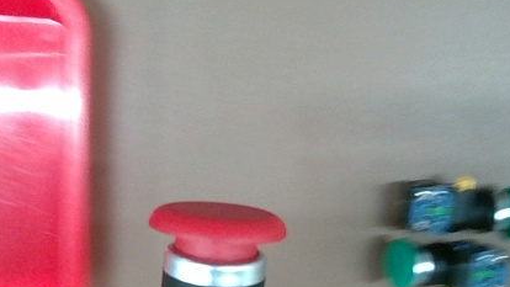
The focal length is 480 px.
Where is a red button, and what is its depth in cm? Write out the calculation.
Pixel: (216, 233)
Opposite edges: (165, 233), (285, 233)
Apparent size = 285 - 165 = 120 px
True size ≈ 3.2 cm
Distance = focal length * true size / apparent size = 480 * 3.2 / 120 = 12.8 cm
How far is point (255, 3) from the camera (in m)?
0.336
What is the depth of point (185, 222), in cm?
12.6
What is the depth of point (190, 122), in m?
0.351
